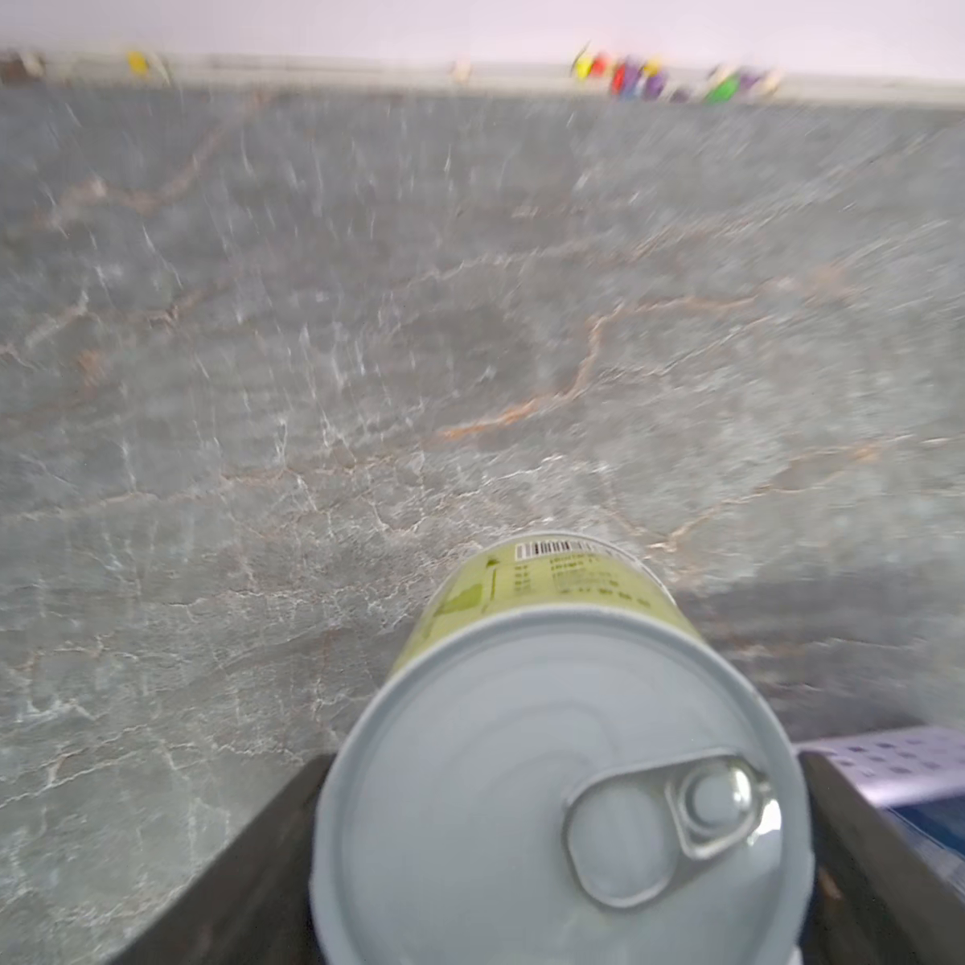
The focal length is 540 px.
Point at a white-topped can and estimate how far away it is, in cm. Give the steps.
Pixel: (560, 806)
Endpoints: (342, 749), (790, 749)
Size in pixels = 790 - 342 = 448 px
Actual size ≈ 6.4 cm
Depth = focal length · actual size / size in pixels = 540 · 6.4 / 448 = 7.7 cm
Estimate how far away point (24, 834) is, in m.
0.253
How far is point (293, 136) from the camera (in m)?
0.309
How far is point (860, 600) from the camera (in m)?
0.292
